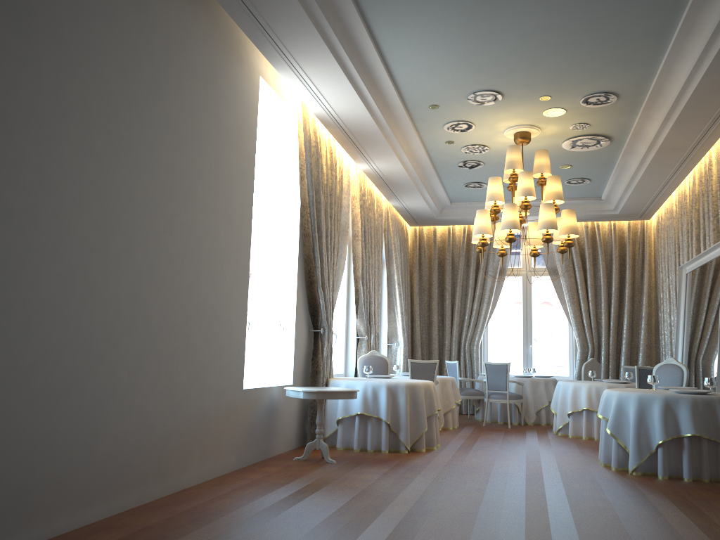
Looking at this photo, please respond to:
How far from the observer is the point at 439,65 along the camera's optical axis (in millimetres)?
6869

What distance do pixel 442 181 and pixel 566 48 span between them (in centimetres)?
496

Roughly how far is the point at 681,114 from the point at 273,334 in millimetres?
5536

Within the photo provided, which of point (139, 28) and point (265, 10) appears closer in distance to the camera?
point (139, 28)

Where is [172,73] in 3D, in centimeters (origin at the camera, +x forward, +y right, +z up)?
(500, -150, 157)

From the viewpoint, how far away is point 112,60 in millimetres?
4271

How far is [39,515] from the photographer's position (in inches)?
142

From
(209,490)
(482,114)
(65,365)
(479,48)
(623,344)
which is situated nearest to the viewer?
(65,365)

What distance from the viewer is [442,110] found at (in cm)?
810

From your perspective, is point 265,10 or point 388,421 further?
point 388,421

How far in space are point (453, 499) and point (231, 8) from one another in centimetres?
452

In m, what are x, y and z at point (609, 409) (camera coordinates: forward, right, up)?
(6.94, 2.77, -1.55)

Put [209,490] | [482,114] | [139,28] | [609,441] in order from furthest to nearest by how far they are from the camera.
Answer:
[482,114] > [609,441] > [209,490] > [139,28]

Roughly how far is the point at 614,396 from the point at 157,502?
15.8 ft

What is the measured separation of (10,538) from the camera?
134 inches

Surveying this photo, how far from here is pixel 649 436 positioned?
253 inches

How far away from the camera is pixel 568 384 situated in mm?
9731

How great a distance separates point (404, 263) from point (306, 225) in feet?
18.4

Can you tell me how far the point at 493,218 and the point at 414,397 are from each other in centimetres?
283

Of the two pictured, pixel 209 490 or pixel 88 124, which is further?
pixel 209 490

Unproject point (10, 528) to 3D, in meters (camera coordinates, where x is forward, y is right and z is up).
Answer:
(3.39, -1.90, -1.41)

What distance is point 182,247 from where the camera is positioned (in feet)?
16.8

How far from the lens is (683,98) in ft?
23.0
